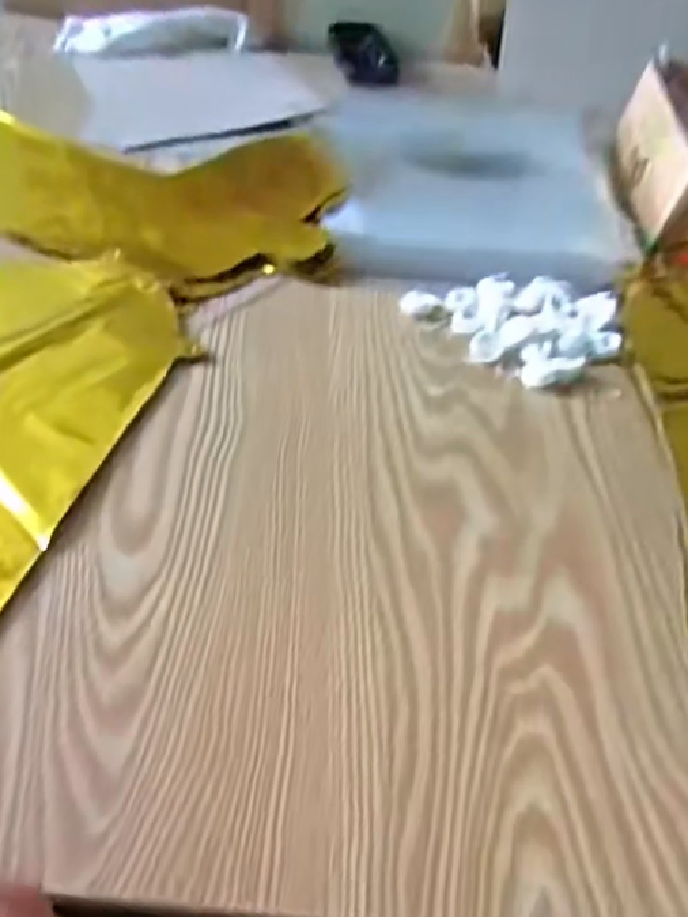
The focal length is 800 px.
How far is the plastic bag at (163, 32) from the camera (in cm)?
78.0
